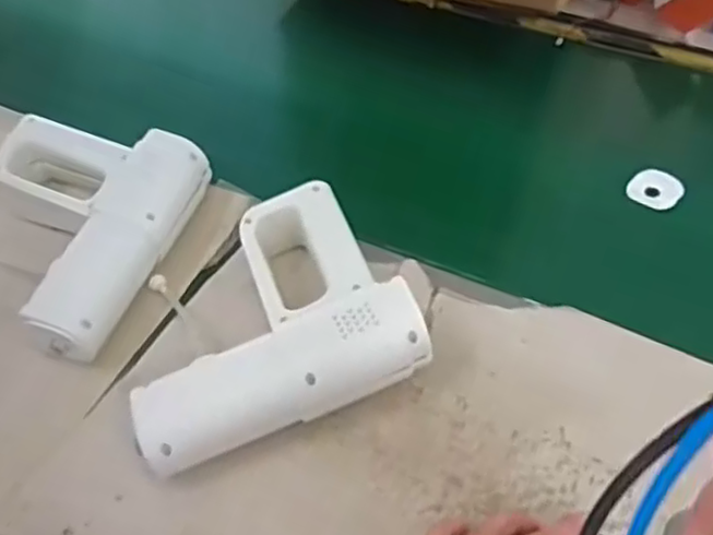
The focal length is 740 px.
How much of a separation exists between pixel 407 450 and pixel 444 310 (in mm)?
123

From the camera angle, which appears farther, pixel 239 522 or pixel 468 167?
pixel 468 167

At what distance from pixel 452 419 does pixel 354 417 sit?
2.80 inches

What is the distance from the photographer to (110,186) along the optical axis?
0.646 meters

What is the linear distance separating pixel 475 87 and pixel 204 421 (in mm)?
562

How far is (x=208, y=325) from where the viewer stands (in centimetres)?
60.1

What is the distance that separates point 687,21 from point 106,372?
2.335 ft

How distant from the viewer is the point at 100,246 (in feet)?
1.965

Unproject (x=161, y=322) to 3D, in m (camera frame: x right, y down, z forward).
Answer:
(-0.160, 0.045, 0.605)

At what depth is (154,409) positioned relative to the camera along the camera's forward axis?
49.5cm

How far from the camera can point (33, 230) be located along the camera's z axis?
2.272ft

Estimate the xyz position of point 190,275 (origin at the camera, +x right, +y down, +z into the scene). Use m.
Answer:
(-0.142, 0.007, 0.634)

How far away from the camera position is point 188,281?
2.066 feet

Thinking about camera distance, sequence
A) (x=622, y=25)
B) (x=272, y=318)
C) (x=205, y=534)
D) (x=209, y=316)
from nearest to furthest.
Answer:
(x=205, y=534) → (x=272, y=318) → (x=209, y=316) → (x=622, y=25)

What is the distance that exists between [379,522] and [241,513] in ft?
0.301

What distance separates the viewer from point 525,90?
0.907 metres

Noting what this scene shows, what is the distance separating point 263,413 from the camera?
50.2cm

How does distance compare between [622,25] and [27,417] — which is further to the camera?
[622,25]

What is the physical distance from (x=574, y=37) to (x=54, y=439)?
695 mm

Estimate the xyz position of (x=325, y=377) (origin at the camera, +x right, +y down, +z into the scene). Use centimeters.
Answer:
(-2.1, 7.5, 50.4)

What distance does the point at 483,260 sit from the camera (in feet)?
3.074

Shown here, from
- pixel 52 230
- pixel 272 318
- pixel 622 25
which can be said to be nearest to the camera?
pixel 272 318
